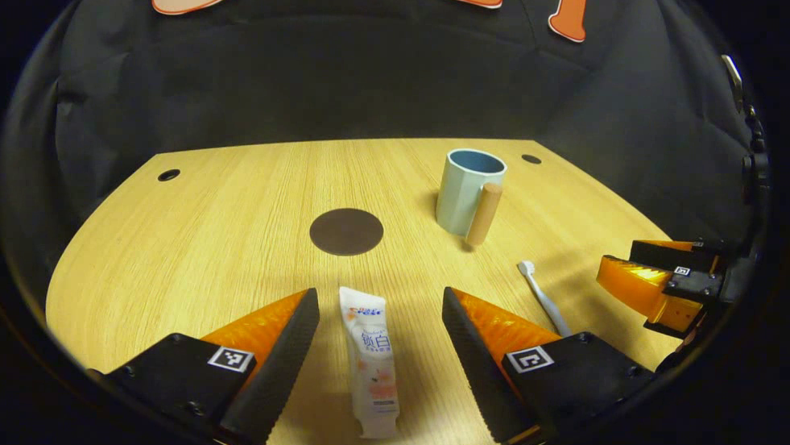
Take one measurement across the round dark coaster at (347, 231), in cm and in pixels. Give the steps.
Physical size ~ 8.3 cm
Opposite edges: (309, 232), (383, 232)
Apparent size = 383 - 309 = 74 px
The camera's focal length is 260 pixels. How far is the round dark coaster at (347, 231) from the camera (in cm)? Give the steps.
Depth = focal length * physical size / apparent size = 260 * 8.3 / 74 = 29.2 cm
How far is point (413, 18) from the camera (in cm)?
38.7
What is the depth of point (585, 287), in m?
0.204
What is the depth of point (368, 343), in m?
0.160
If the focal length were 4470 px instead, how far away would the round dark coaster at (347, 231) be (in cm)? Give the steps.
Depth = focal length * physical size / apparent size = 4470 * 8.3 / 74 = 501.4 cm
